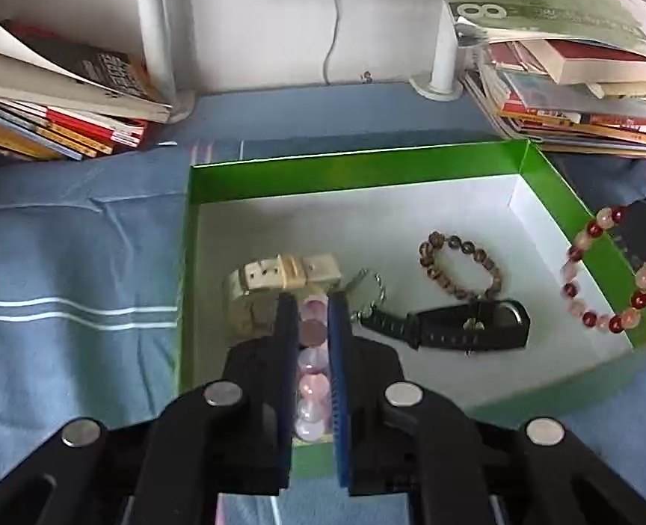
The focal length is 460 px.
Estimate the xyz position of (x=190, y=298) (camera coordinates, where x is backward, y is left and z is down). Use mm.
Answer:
(-260, 76, 22)

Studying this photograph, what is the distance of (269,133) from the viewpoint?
47.0 cm

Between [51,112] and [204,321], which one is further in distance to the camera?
[51,112]

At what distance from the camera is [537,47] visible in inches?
13.87

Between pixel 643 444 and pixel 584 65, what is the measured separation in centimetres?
30.9

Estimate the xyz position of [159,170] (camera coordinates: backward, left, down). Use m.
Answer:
(-0.405, 0.153, -0.083)

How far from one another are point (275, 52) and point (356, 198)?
29.3 cm

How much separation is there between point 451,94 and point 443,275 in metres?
0.302

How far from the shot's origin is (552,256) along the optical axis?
0.333 meters

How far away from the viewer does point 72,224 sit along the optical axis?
0.362m

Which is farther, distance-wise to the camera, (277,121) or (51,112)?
(277,121)

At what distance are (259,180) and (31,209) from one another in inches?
9.27

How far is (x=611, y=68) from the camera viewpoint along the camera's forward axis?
0.334 meters

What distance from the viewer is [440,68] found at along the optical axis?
51.2 cm

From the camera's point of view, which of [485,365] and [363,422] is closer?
[363,422]

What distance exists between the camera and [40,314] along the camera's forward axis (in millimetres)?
293

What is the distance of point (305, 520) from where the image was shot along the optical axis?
22.3 cm
